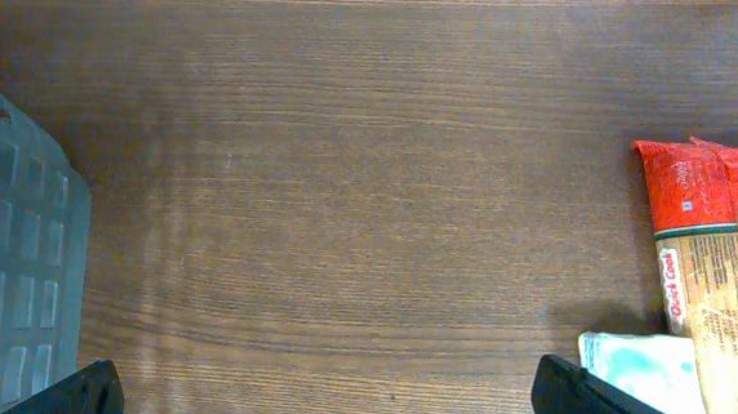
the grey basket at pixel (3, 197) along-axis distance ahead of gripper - 5 inches.
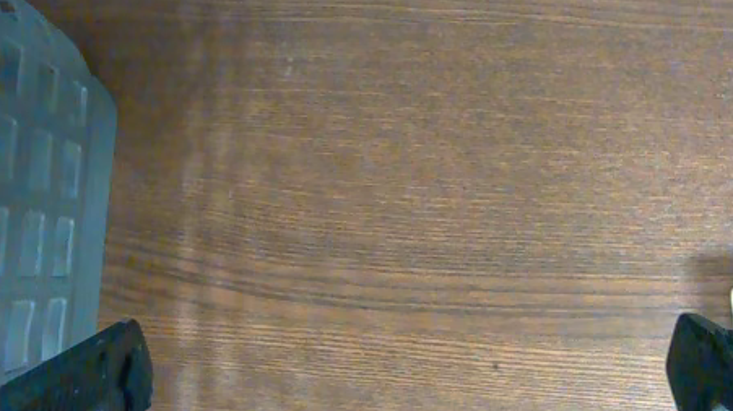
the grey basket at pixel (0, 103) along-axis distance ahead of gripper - 5 inches.
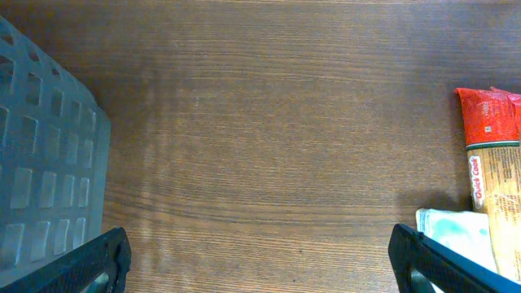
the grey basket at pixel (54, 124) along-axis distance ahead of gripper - 5 inches.
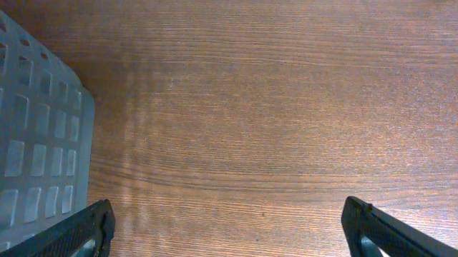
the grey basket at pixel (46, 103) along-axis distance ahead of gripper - 5 inches.
